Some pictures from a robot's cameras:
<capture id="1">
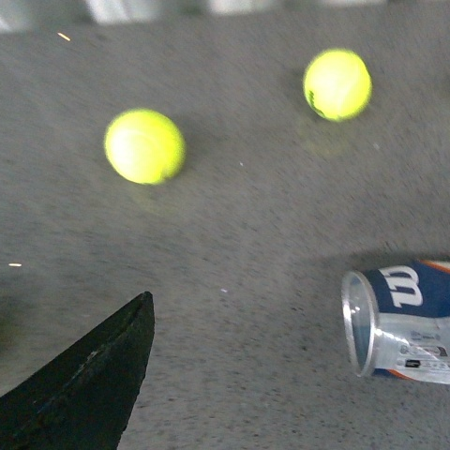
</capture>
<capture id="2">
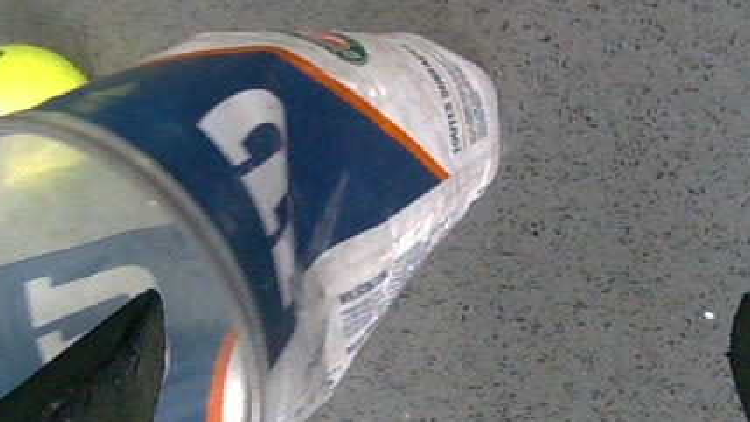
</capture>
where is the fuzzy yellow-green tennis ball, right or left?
Left
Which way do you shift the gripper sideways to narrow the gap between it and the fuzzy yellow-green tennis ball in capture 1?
Right
